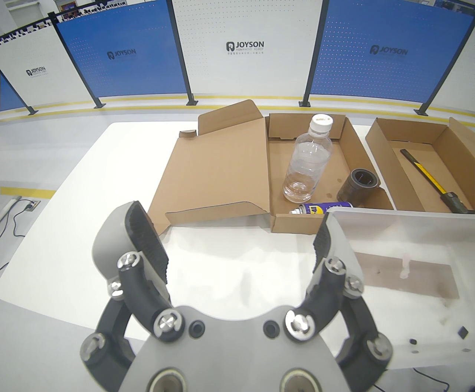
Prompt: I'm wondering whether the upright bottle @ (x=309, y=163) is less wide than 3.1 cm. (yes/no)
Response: no

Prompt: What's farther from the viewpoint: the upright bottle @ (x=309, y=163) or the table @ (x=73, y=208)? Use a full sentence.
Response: Between the table @ (x=73, y=208) and the upright bottle @ (x=309, y=163), the one that lies farther from the camera is the table.

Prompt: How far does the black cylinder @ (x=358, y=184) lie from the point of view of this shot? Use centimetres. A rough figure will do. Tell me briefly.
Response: The black cylinder @ (x=358, y=184) is at a depth of 32 cm.

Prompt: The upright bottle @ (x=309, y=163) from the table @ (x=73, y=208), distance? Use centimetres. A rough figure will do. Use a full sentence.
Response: Taking depth into account, the upright bottle @ (x=309, y=163) and the table @ (x=73, y=208) are 55 cm apart.

